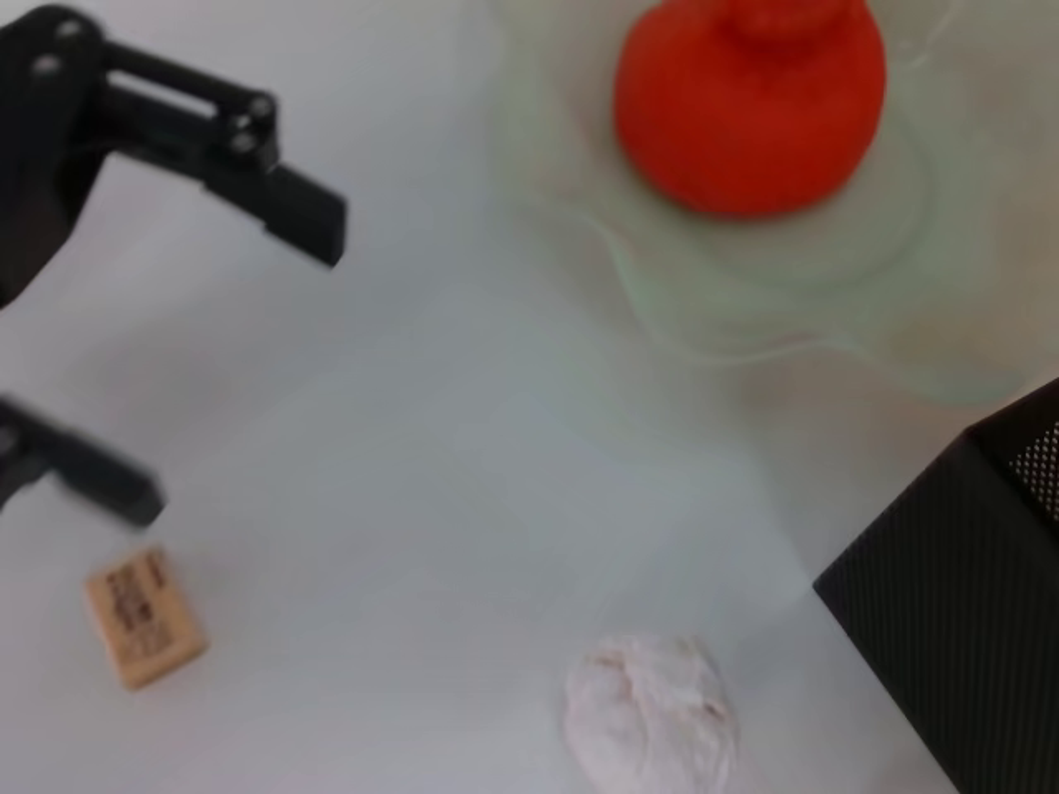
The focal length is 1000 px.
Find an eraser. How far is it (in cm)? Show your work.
Location: (143, 617)
Edges: (115, 564), (170, 671)
Apparent size = sqrt((170 - 115)^2 + (671 - 564)^2) = 120 px
Real size ≈ 3.3 cm
Depth = focal length * real size / apparent size = 1000 * 3.3 / 120 = 27.5 cm
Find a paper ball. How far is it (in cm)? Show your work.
Location: (649, 717)
Edges: (565, 714), (733, 714)
Apparent size = 733 - 565 = 168 px
Real size ≈ 4.6 cm
Depth = focal length * real size / apparent size = 1000 * 4.6 / 168 = 27.4 cm
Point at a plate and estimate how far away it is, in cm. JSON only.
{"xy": [861, 331], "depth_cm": 32.4}
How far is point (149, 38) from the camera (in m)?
0.378
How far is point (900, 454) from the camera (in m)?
0.308
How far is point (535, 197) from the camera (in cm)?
34.8
